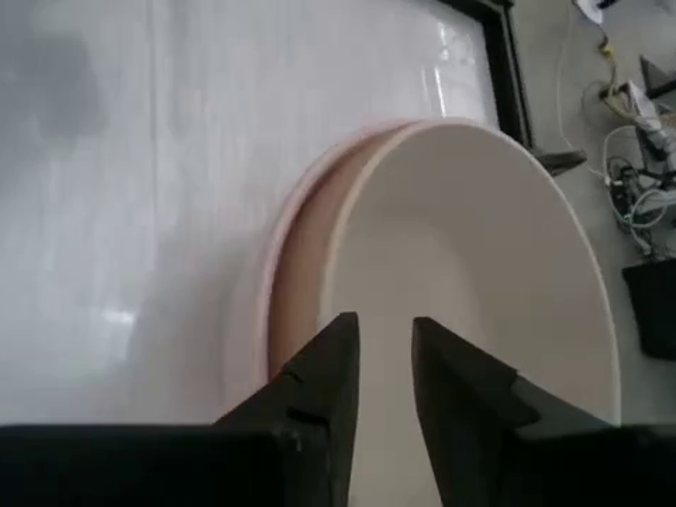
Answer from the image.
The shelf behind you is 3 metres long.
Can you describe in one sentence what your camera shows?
A pale cream bowl is tilted inside a pinkish one on a shiny light-coloured surface, with black gripper fingers in front and some clutter off to the right.
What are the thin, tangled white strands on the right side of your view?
They look like cables.
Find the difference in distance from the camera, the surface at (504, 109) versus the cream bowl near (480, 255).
184 millimetres
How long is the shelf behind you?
3 metres
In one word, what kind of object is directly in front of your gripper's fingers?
Bowl
